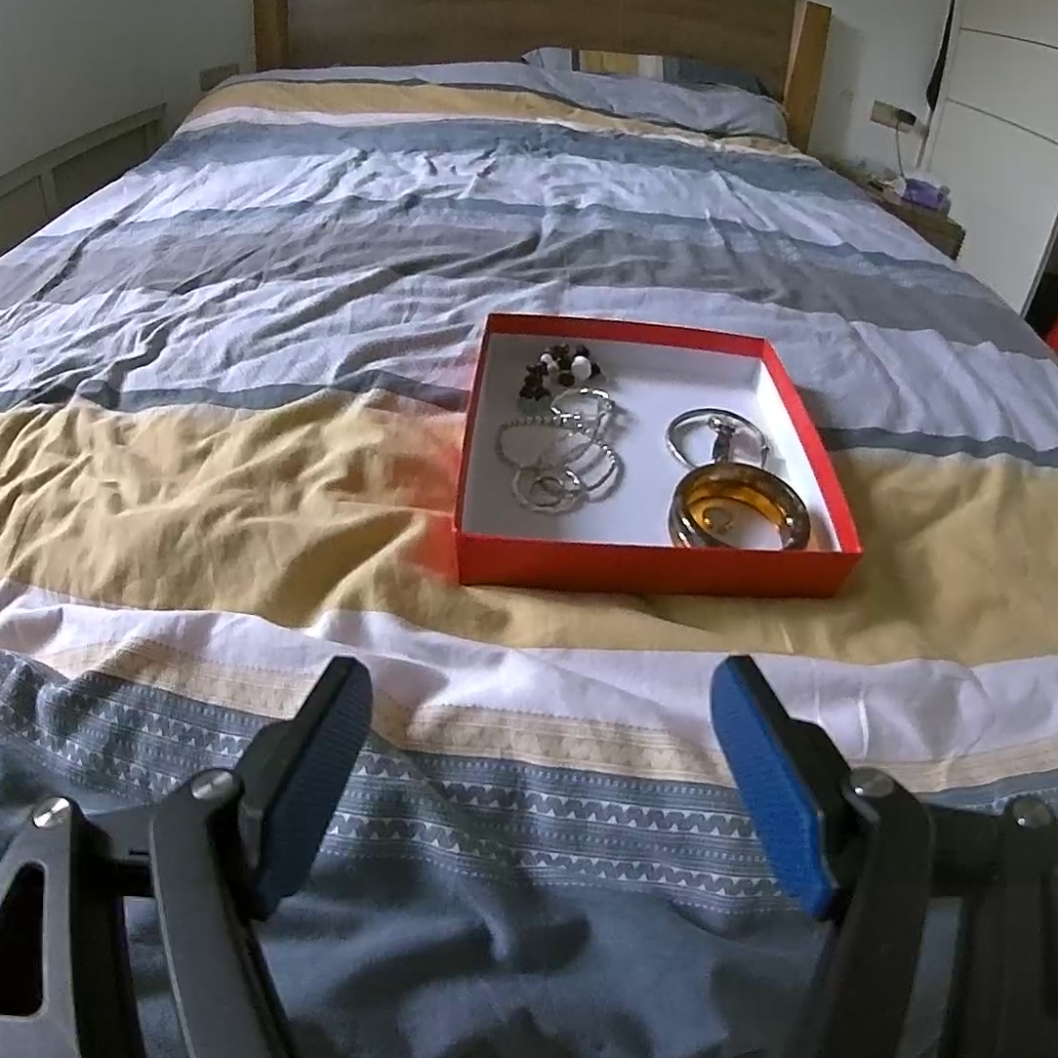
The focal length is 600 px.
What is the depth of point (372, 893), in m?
0.177
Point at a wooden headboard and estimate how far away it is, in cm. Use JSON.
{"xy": [450, 8], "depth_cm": 136.8}
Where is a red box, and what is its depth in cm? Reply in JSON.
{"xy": [493, 554], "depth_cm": 27.1}
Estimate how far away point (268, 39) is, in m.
1.392
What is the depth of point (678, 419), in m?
0.390
